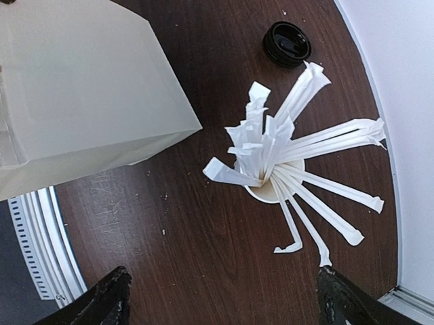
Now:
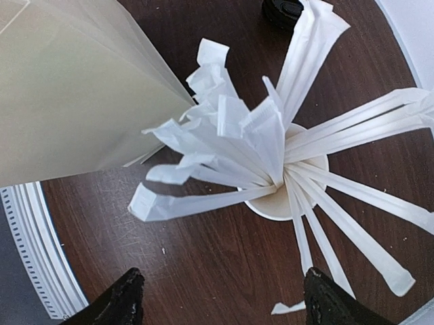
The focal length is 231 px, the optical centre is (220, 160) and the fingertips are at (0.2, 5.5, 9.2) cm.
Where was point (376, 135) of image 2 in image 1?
[338, 147]
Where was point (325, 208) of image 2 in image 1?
[302, 195]
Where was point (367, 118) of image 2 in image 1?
[333, 136]
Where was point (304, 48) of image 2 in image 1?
[302, 91]
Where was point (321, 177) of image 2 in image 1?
[298, 174]
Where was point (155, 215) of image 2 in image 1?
[218, 177]
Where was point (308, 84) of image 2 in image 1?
[299, 111]
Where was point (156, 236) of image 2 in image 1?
[158, 219]
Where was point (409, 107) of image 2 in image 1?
[362, 131]
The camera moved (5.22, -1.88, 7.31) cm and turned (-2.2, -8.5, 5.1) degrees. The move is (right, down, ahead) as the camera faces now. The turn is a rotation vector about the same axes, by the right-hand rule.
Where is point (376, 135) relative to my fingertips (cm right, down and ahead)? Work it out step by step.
Same point in image 1: (338, 147)
Lens distortion: large, but it mostly cancels out here
Without the rotation = (338, 147) rotated by (2.2, 8.5, -5.1) degrees = (383, 123)
Shift in y = 123 - 135 = -12 px
Pixels from centre = 123 - 160 = -37 px
Depth = (focal length * move down - pixels from centre * move ahead) / shift = (231 * (-1.88) - (-37) * 7.31) / (-12) = (-434.28 - (-270.47)) / (-12) = -163.81 / (-12) = 13.7 cm
Right of the camera ≈ 11.1 cm
Down from the camera ≈ -1.8 cm
From the fingertips = (right, down, depth) - fingertips = (11.1, -1.8, 13.7) - (0.2, 5.5, 9.2) = (10.9, -7.3, 4.5) cm
Between the fingers? no
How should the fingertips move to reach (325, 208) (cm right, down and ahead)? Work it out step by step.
Same point in image 1: (302, 195)
Lens distortion: too large to triangulate
Depth ≈ 17.9 cm
Right of the camera ≈ 9.0 cm
Down from the camera ≈ 4.1 cm
From the fingertips = (right, down, depth) - fingertips = (9.0, 4.1, 17.9) - (0.2, 5.5, 9.2) = (8.8, -1.4, 8.7) cm
Between the fingers? no
